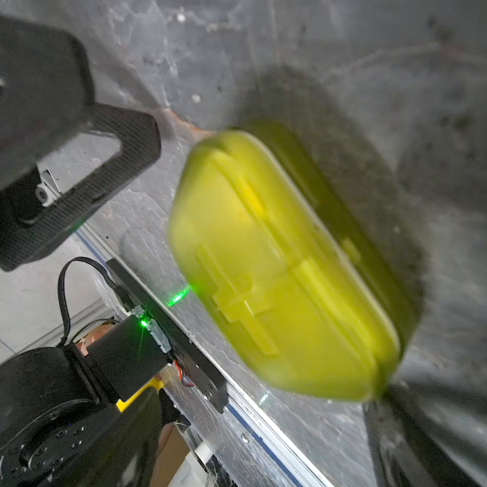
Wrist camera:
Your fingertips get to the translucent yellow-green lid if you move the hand 0 inches right, 2 inches up and 0 inches back.
